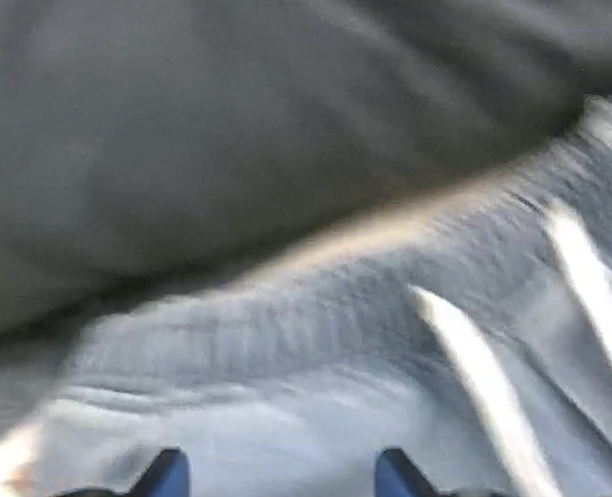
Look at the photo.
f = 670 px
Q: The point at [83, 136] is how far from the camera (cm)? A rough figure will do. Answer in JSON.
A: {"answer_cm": 21}
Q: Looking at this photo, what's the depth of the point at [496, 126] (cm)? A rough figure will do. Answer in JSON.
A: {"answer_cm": 30}
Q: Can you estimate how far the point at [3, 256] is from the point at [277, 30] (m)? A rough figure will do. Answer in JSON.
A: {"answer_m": 0.13}
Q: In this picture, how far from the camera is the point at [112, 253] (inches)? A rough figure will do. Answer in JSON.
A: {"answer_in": 10}
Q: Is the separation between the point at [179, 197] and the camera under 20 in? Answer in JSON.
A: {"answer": true}
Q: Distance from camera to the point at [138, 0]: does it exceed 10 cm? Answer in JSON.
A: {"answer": true}
